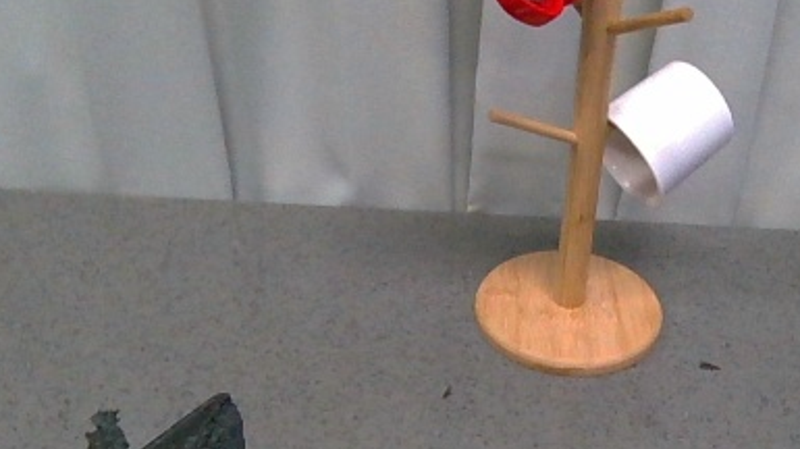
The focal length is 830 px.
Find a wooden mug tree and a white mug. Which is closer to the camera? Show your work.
Wooden mug tree: at (570, 312), depth ~ 56.3 cm
White mug: at (670, 121), depth ~ 49.4 cm
Comparison: 49.4 < 56.3
Answer: white mug
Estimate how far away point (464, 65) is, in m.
0.630
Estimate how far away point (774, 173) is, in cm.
67.9
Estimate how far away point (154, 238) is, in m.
0.632
